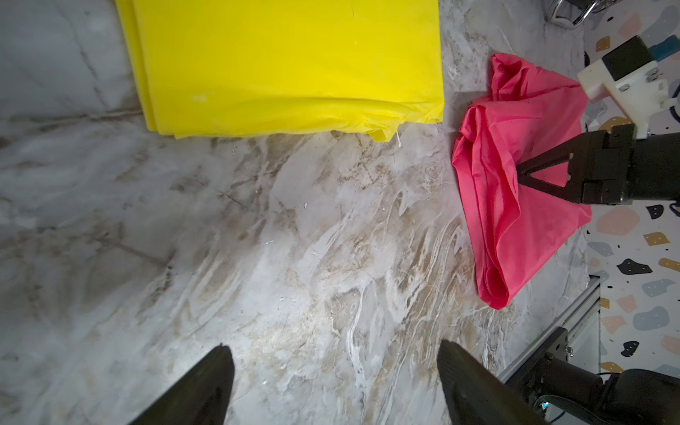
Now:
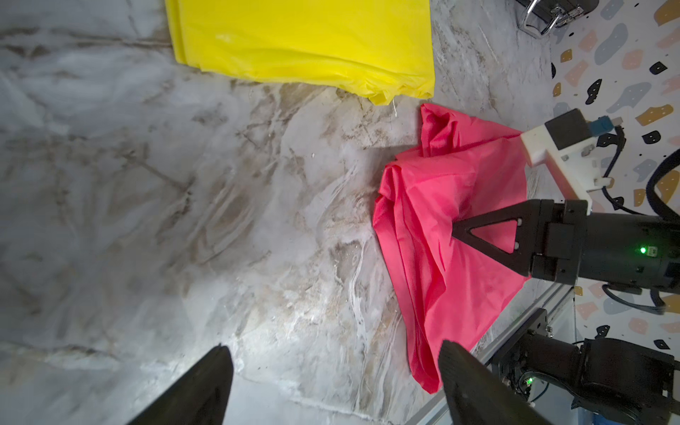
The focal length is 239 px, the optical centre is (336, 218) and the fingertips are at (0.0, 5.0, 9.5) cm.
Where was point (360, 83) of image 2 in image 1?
[356, 124]
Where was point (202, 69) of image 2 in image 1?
[177, 137]
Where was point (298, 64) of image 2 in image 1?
[285, 115]
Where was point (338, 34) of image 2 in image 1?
[331, 72]
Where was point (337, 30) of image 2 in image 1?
[330, 68]
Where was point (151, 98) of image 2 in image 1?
[124, 173]
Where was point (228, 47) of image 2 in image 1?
[206, 107]
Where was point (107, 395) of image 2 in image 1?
out of view
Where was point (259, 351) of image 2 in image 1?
[251, 416]
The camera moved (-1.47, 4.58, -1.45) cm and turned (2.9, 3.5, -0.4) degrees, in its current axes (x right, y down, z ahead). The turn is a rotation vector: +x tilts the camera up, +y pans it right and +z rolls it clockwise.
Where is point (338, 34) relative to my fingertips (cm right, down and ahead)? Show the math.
Same point in image 1: (331, 72)
Lens distortion: small, but non-square pixels can throw off triangulation
Depth ≈ 18.2 cm
Right of the camera ≈ 0.2 cm
Down from the camera ≈ -13.2 cm
From the fingertips = (right, down, depth) - fingertips = (0.2, -13.2, 18.2) - (0.0, 5.0, 9.5) = (0.2, -18.2, 8.7) cm
If I closed now, would that point be between the fingertips? no
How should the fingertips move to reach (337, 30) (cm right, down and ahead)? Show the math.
Same point in image 1: (330, 68)
Lens distortion: small, but non-square pixels can throw off triangulation
Depth ≈ 18.1 cm
Right of the camera ≈ 0.1 cm
Down from the camera ≈ -13.4 cm
From the fingertips = (right, down, depth) - fingertips = (0.1, -13.4, 18.1) - (0.0, 5.0, 9.5) = (0.1, -18.4, 8.6) cm
If I closed now, would that point be between the fingertips? no
